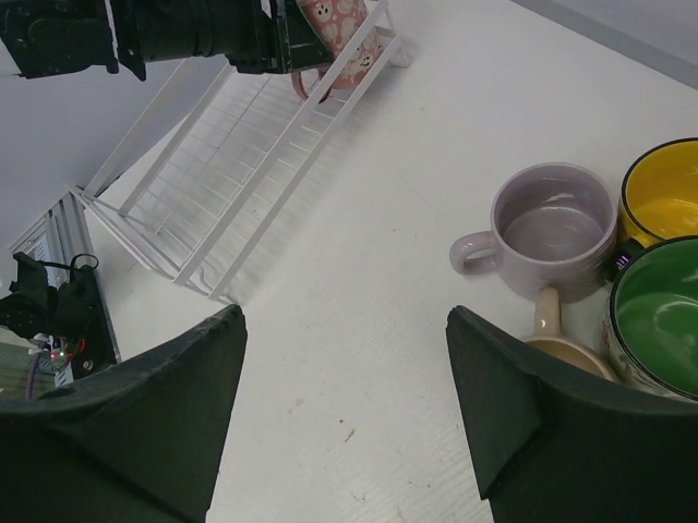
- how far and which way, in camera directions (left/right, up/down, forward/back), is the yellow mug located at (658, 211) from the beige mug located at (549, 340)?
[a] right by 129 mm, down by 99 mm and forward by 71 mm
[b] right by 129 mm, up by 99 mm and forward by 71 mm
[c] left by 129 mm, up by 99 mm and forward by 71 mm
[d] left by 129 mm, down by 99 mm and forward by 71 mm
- [b]
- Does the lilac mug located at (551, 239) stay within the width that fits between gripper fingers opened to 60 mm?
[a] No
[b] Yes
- [a]
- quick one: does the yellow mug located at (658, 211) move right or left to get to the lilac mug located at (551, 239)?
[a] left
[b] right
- [a]
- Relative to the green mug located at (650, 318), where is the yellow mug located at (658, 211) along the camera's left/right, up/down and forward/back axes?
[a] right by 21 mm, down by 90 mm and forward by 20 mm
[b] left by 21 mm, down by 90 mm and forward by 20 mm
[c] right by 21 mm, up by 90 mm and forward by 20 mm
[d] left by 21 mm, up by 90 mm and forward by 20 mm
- [c]
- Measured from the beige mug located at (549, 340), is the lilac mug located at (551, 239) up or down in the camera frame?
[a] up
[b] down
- [a]
